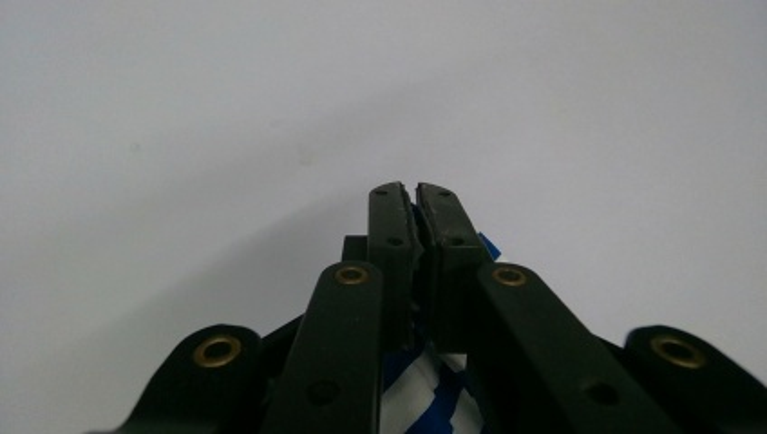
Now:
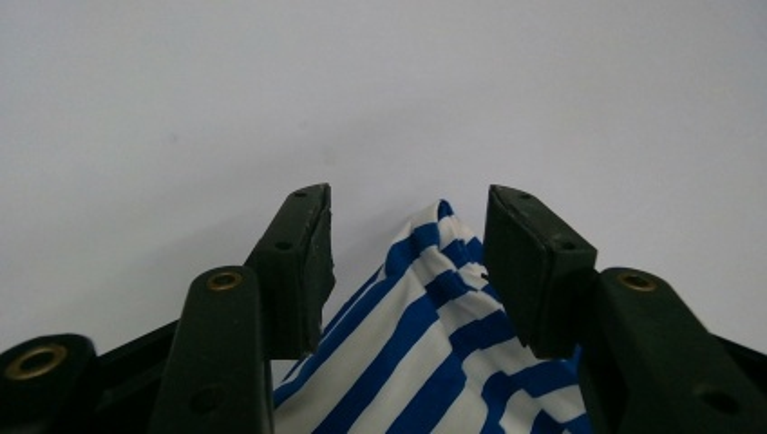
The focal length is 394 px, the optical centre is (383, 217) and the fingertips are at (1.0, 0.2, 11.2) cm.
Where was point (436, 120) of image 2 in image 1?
[419, 109]
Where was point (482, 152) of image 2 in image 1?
[467, 143]
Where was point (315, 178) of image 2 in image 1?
[291, 180]
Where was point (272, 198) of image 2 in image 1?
[247, 201]
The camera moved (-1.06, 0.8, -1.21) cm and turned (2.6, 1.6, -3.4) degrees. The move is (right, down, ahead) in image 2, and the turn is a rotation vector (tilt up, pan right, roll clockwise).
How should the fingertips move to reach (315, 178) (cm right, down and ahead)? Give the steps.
Same point in image 1: (291, 180)
Lens distortion: small
Without the rotation = (291, 180) rotated by (-2.6, -1.6, 3.4) degrees = (282, 192)
Shift in x = 282 - 315 = -33 px
Pixels from centre = 282 - 383 = -101 px
Depth = (focal length * move right - pixels from centre * move ahead) / shift = (394 * (-1.06) - (-101) * (-1.21)) / (-33) = (-417.64 - 122.21) / (-33) = -539.85 / (-33) = 16.4 cm
Right of the camera = (x - centre x) * depth / focal length = (315 - 383) * 16.4 / 394 = -2.8 cm
Down from the camera = (y - centre y) * depth / focal length = (178 - 217) * 16.4 / 394 = -1.6 cm
From the fingertips = (right, down, depth) - fingertips = (-2.8, -1.6, 16.4) - (1.0, 0.2, 11.2) = (-3.8, -1.8, 5.2) cm
Between the fingers? no
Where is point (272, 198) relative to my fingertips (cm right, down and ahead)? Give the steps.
Same point in image 1: (247, 201)
Lens distortion: small
Without the rotation = (247, 201) rotated by (-2.6, -1.6, 3.4) degrees = (235, 210)
Shift in x = 235 - 272 = -37 px
Pixels from centre = 235 - 383 = -148 px
Depth = (focal length * move right - pixels from centre * move ahead) / shift = (394 * (-1.06) - (-148) * (-1.21)) / (-37) = (-417.64 - 179.08) / (-37) = -596.72 / (-37) = 16.1 cm
Right of the camera = (x - centre x) * depth / focal length = (272 - 383) * 16.1 / 394 = -4.5 cm
Down from the camera = (y - centre y) * depth / focal length = (198 - 217) * 16.1 / 394 = -0.8 cm
From the fingertips = (right, down, depth) - fingertips = (-4.5, -0.8, 16.1) - (1.0, 0.2, 11.2) = (-5.5, -1.0, 4.9) cm
Between the fingers? no
